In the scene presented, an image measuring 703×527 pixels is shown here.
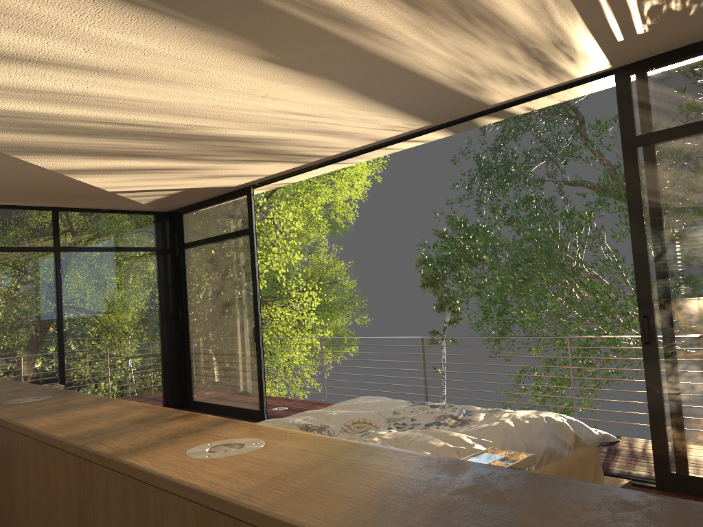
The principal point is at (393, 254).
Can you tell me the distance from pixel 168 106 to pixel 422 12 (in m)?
1.25

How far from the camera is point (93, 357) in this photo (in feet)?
22.8

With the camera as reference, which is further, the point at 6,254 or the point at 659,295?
the point at 6,254

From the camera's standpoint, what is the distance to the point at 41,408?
1.78 m

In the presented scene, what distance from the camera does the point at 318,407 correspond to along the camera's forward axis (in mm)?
6868

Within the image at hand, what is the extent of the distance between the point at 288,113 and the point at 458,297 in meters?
21.7

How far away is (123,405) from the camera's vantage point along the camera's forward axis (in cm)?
172

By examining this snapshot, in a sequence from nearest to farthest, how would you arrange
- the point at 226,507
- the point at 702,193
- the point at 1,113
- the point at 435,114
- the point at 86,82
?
1. the point at 226,507
2. the point at 86,82
3. the point at 1,113
4. the point at 702,193
5. the point at 435,114

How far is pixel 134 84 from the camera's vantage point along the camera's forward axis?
7.32 feet

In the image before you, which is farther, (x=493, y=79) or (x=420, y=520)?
(x=493, y=79)

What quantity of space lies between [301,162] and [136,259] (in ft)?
10.6

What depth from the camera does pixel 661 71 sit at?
346 cm

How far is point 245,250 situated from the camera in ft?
21.5

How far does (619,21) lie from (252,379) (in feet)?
16.9

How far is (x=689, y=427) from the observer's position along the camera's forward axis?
11.0ft

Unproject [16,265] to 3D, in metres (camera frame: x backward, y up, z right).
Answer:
(-6.51, -0.12, -4.05)

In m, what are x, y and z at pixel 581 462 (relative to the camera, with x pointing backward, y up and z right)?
(-2.73, -0.94, 0.84)

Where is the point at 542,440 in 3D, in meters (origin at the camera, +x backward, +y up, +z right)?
(-2.62, -0.81, 0.64)

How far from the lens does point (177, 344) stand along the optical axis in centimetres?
768

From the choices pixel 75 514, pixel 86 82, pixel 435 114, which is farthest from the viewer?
pixel 435 114

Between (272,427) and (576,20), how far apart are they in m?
2.04

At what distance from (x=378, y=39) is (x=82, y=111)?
4.10ft

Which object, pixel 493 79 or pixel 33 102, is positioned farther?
pixel 493 79
